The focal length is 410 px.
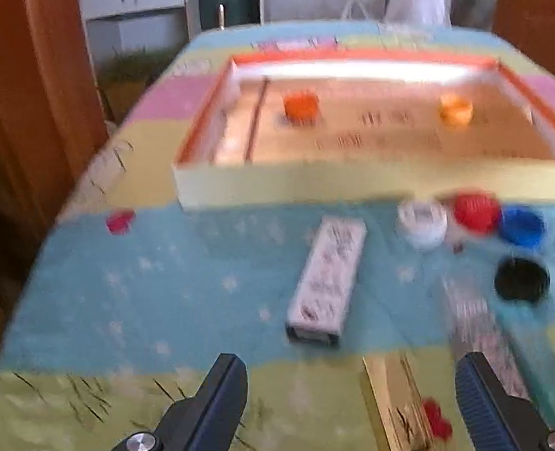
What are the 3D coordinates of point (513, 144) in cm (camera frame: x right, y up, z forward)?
(19.2, 7.1, 29.6)

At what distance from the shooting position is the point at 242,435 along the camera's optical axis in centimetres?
15.0

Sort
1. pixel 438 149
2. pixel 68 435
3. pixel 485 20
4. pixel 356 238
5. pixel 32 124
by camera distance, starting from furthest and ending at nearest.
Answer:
pixel 485 20 > pixel 438 149 > pixel 32 124 > pixel 356 238 > pixel 68 435

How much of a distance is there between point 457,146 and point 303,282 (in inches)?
7.26

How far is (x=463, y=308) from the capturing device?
16.6 cm

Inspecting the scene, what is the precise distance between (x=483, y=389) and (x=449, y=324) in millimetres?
90

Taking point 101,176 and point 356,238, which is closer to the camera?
point 356,238

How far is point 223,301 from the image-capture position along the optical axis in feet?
0.671

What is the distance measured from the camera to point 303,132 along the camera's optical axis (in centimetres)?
32.3

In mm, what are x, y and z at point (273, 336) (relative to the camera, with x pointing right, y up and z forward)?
(-3, -51, 187)

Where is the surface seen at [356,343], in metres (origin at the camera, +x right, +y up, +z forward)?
(0.035, -0.054, 0.180)

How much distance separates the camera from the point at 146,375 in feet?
0.569

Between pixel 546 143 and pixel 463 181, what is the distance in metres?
0.138

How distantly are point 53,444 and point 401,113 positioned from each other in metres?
0.343

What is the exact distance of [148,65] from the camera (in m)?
1.854

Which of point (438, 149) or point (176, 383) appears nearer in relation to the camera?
point (176, 383)

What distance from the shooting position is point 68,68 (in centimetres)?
28.6

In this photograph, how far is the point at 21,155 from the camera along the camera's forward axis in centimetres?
24.6

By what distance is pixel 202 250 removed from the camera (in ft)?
0.769

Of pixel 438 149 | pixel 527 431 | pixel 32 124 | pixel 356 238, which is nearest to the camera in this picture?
pixel 527 431

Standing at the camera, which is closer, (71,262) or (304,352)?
(304,352)

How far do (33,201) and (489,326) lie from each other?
29.6 cm

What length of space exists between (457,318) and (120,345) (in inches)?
6.29
